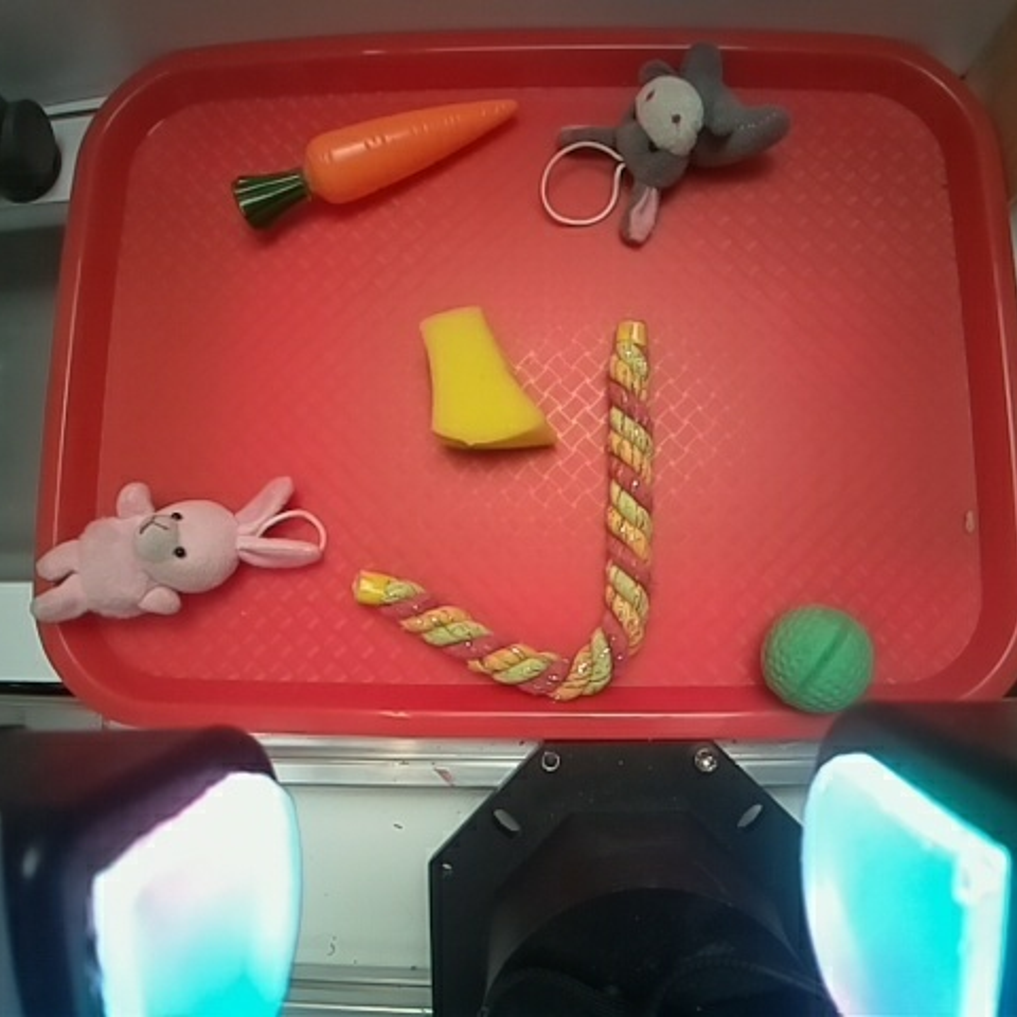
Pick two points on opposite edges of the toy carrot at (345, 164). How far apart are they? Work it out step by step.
Real span ≈ 12.3 cm
Opposite edges: (235, 197), (511, 116)
Span in pixels = √((511 - 235)² + (197 - 116)²) = 288 px
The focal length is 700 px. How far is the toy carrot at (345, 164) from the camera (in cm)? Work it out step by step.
Depth = focal length × real span / span in pixels = 700 × 12.3 / 288 = 29.9 cm
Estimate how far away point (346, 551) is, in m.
0.29
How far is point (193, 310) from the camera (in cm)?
30.4
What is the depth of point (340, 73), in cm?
30.7
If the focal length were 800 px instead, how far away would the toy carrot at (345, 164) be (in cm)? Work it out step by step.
Depth = focal length × real span / span in pixels = 800 × 12.3 / 288 = 34.2 cm
